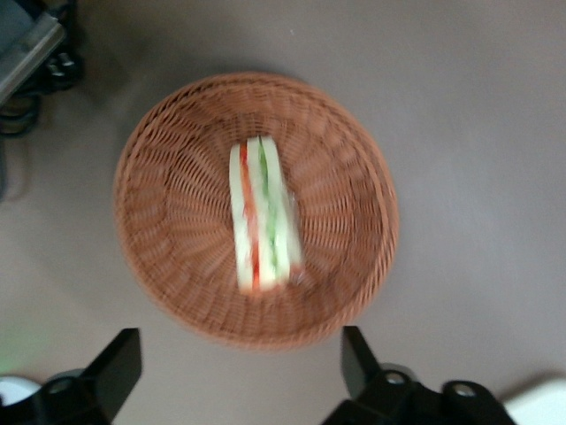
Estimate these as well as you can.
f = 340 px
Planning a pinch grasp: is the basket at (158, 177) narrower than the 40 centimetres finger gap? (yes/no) yes
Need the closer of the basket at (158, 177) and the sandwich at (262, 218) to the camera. the sandwich
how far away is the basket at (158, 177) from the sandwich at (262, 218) around 13.6 centimetres
